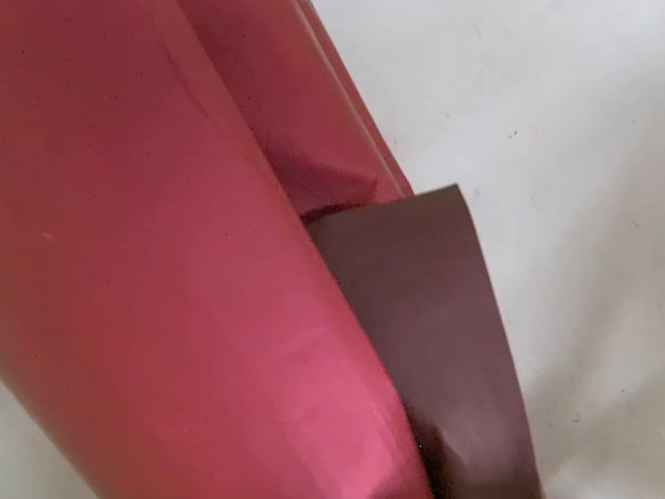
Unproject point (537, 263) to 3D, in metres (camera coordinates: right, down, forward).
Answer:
(0.071, 0.004, 0.198)

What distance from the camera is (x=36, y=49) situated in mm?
121

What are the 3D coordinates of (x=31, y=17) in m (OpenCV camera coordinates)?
(-0.051, -0.036, 0.123)

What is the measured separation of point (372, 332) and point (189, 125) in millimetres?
50

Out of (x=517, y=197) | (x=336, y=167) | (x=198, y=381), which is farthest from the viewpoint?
(x=517, y=197)

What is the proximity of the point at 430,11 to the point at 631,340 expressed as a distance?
5.46 inches

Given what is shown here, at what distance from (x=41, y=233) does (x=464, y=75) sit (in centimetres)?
16.4

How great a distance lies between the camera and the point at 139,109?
123 mm

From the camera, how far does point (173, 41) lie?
0.131 m

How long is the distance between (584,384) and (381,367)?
0.324 feet

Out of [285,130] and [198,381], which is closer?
[198,381]

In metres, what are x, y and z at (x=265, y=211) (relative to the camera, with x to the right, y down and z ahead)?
(-0.011, -0.006, 0.118)

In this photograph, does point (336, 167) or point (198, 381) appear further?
point (336, 167)

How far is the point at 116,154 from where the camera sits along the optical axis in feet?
0.388

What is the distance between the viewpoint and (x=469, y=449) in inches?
4.54

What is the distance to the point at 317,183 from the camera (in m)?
0.129

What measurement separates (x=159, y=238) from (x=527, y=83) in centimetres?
16.7

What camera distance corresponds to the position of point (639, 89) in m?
0.230

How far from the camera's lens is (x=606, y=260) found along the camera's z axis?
7.84 inches

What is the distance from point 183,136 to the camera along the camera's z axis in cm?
12.3

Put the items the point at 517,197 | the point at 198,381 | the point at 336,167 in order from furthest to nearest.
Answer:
the point at 517,197
the point at 336,167
the point at 198,381

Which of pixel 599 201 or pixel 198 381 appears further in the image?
pixel 599 201

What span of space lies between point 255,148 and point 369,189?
24mm
